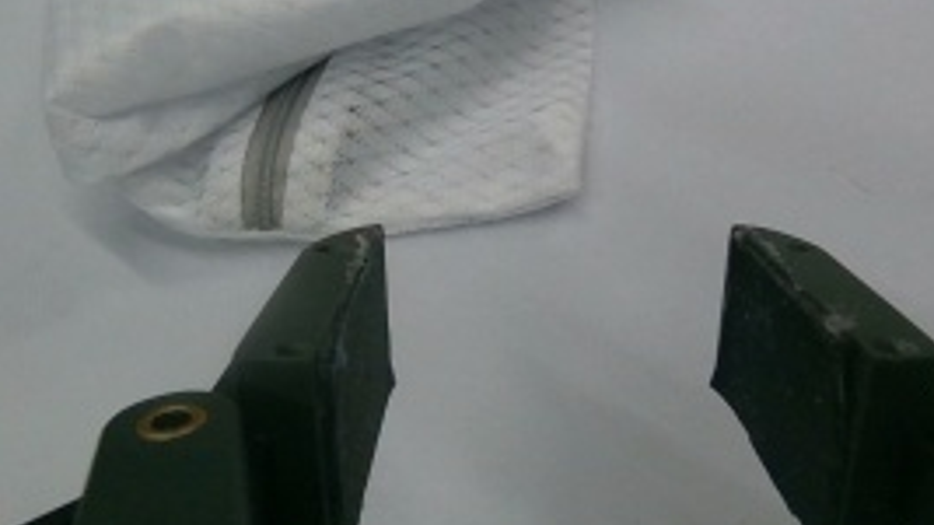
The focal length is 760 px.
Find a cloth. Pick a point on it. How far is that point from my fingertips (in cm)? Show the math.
Where the fingertips would meet: at (573, 306), depth: about 11.2 cm
Cloth: at (320, 19), depth: about 17.0 cm
Ahead = object depth - fingertip depth = 17.0 - 11.2 = 5.8 cm
Right of the fingertips: about -5.2 cm
Down from the fingertips: about -6.1 cm
Straight-line distance = sqrt(ahead^2 + right^2 + down^2) = sqrt(5.8^2 + (-5.2)^2 + (-6.1)^2) = 9.9 cm
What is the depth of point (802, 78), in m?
0.185
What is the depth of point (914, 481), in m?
0.072
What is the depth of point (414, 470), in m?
0.147
